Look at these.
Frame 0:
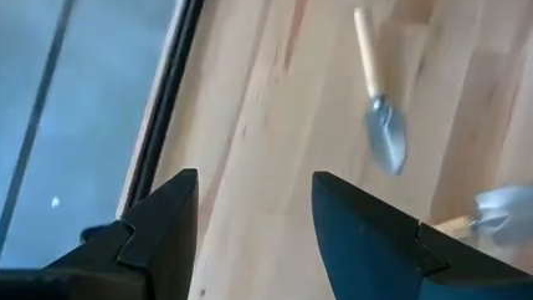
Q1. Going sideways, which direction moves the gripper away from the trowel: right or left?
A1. left

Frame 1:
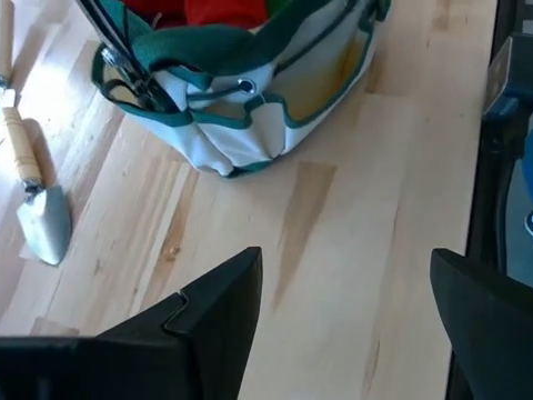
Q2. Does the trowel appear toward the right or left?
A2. left

